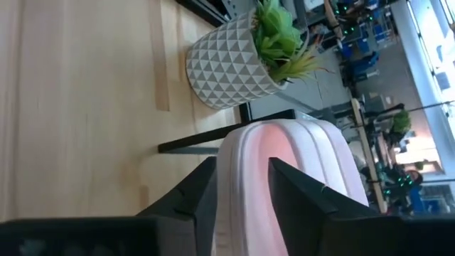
(1) Sideways, where's the light pink ribbed-strap slide sandal located at (307, 143) compared to the fingertips? I need it in centimetres. Roughly is fine.
Solution: right by 4 centimeters
(2) How far does the camera sit from the light pink ribbed-strap slide sandal located at (307, 143)? I need it in centimetres. Roughly is fine.
Solution: ~15 centimeters
